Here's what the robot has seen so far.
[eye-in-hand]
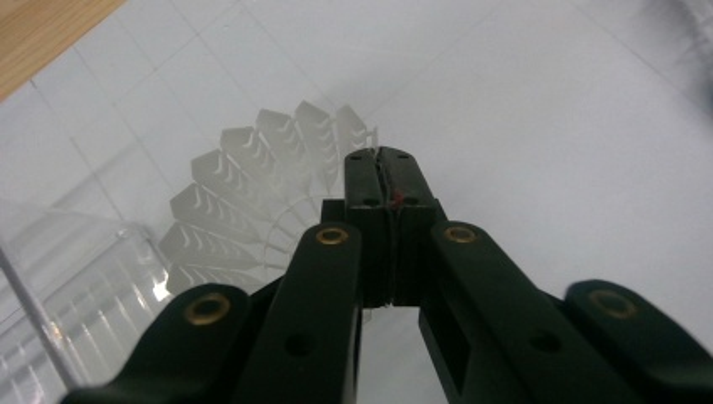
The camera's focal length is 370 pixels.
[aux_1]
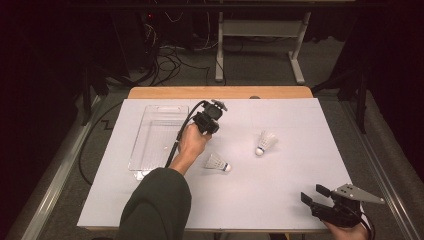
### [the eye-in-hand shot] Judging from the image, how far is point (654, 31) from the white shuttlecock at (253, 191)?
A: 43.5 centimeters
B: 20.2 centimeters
B

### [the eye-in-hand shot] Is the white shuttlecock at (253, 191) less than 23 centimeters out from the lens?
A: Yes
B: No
A

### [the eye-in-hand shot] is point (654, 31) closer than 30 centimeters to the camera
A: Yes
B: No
A

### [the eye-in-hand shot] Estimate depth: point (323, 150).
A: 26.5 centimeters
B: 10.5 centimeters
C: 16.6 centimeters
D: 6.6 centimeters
C

